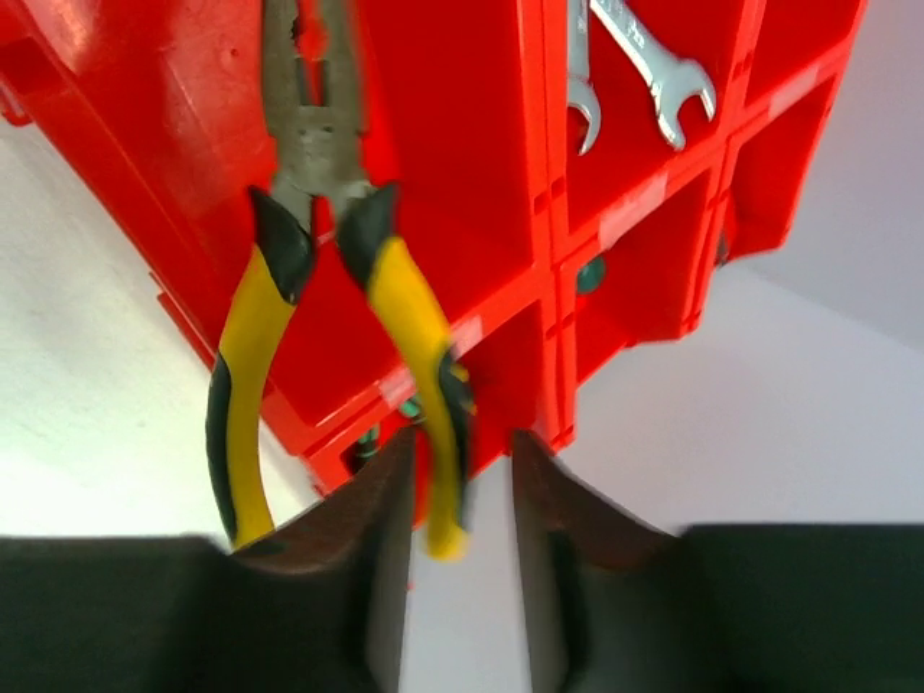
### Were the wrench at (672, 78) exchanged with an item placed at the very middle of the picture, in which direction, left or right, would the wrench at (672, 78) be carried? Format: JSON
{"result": "left"}

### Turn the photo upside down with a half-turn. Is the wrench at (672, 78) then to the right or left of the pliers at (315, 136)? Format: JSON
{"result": "left"}

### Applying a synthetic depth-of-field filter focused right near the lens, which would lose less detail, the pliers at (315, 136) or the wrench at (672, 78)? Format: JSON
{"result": "the pliers"}

